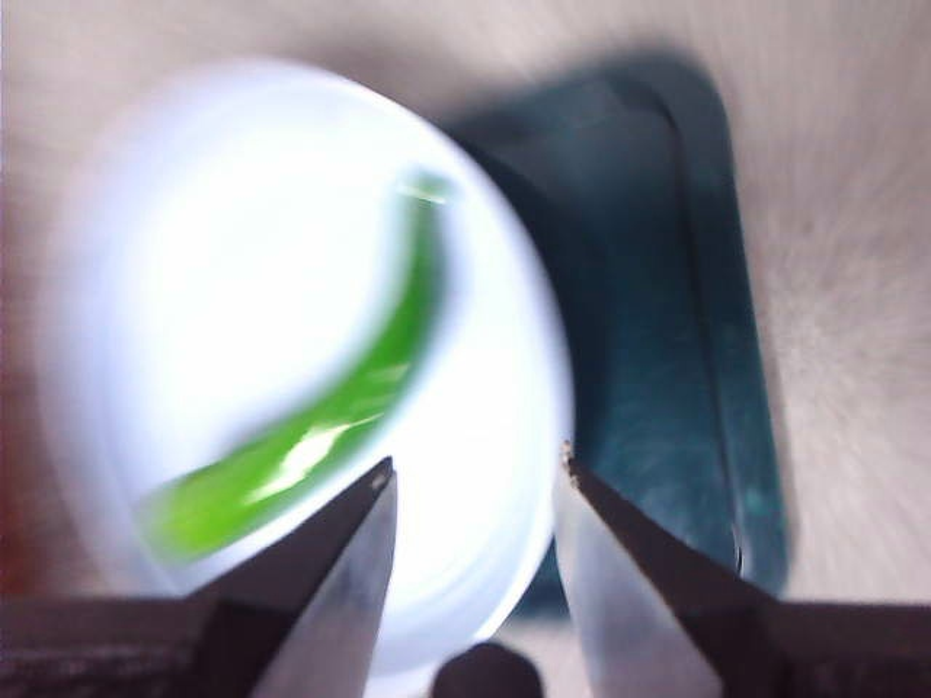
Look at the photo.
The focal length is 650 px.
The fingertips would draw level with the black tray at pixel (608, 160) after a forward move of 3.4 in.
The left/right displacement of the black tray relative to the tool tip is 1.4 in right.
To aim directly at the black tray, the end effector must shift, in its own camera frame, up.
